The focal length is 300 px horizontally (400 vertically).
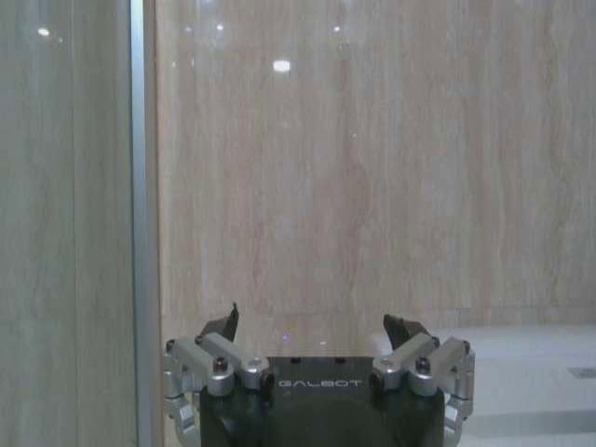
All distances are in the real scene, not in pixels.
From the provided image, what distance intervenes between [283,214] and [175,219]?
7.28 inches

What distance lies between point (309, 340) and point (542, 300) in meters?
0.417

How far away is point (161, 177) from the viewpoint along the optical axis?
0.516 metres

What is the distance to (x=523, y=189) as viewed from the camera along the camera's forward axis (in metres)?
0.550

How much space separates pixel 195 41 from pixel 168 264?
0.300 meters

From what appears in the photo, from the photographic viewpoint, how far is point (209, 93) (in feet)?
1.742

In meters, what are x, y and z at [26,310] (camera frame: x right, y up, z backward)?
(-0.549, -0.123, -0.595)

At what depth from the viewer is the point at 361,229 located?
545 millimetres

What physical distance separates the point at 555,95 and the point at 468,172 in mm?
201

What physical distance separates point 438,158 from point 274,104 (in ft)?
0.999

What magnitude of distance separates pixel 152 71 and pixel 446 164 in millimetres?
538

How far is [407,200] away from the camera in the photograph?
0.542 metres

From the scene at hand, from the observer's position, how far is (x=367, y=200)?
542 mm

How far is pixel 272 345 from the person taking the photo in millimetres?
531

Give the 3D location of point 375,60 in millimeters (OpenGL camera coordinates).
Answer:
(133, 230, -554)

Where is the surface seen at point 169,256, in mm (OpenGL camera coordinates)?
(-226, -37, -511)

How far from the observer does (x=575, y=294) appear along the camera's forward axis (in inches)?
21.13

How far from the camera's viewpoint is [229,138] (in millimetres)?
528
